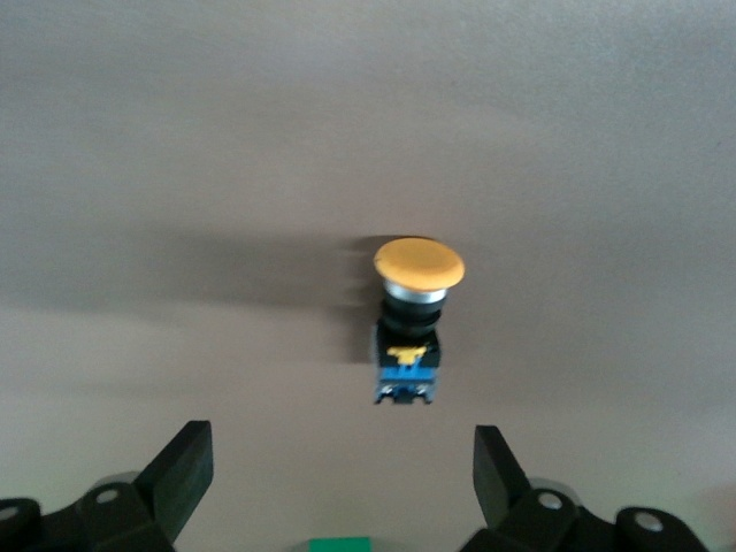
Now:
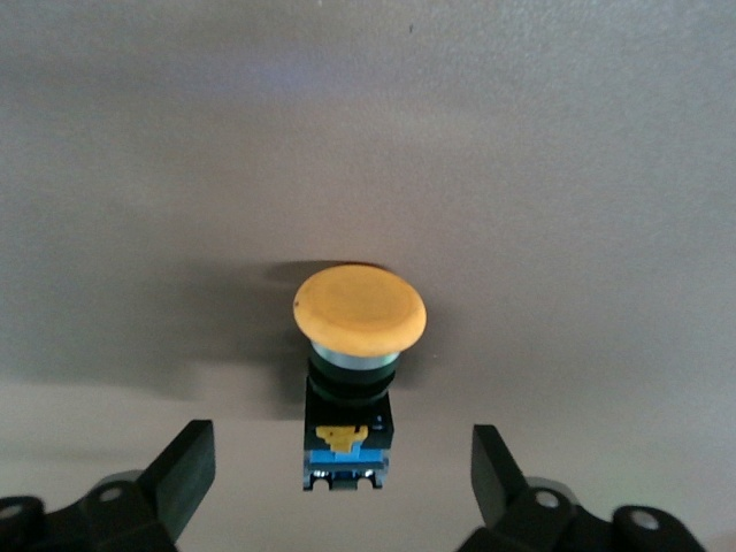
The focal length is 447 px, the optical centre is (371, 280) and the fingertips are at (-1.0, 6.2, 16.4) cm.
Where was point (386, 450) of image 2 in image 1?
[436, 368]
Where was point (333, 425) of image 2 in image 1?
[399, 346]
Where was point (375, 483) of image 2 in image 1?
[426, 399]
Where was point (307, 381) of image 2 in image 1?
[379, 321]
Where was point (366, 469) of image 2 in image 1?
[420, 386]
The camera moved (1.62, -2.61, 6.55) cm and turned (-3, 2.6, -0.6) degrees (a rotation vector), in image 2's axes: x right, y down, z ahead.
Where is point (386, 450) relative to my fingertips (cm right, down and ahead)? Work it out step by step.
Match in image 1: (436, 368)
Lens distortion: small
With the camera's turn undone = (436, 368) rotated by (3, -2.6, 0.6) degrees = (414, 344)
Disparity in y = 344 - 450 = -106 px
Pixels from centre = 344 - 280 = 64 px
Depth = (focal length * move down - pixels from centre * move ahead) / disparity = (447 * (-2.61) - 64 * 6.55) / (-106) = (-1166.67 - 419.2) / (-106) = -1585.87 / (-106) = 15.0 cm
Right of the camera = (x - centre x) * depth / focal length = (386 - 371) * 15.0 / 447 = 0.5 cm
Down from the camera = (y - centre y) * depth / focal length = (450 - 280) * 15.0 / 447 = 5.7 cm
From the fingertips = (right, down, depth) - fingertips = (0.5, 5.7, 15.0) - (-1.0, 6.2, 16.4) = (1.5, -0.5, -1.4) cm
Between the fingers? yes
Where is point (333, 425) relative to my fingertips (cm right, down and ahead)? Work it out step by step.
Match in image 1: (399, 346)
Lens distortion: small
With the camera's turn undone = (399, 346) rotated by (3, -2.6, 0.6) degrees = (378, 322)
Disparity in y = 322 - 425 = -103 px
Pixels from centre = 322 - 280 = 42 px
Depth = (focal length * move down - pixels from centre * move ahead) / disparity = (447 * (-2.61) - 42 * 6.55) / (-103) = (-1166.67 - 275.1) / (-103) = -1441.77 / (-103) = 14.0 cm
Right of the camera = (x - centre x) * depth / focal length = (333 - 371) * 14.0 / 447 = -1.2 cm
Down from the camera = (y - centre y) * depth / focal length = (425 - 280) * 14.0 / 447 = 4.5 cm
From the fingertips = (right, down, depth) - fingertips = (-1.2, 4.5, 14.0) - (-1.0, 6.2, 16.4) = (-0.2, -1.7, -2.4) cm
Between the fingers? no
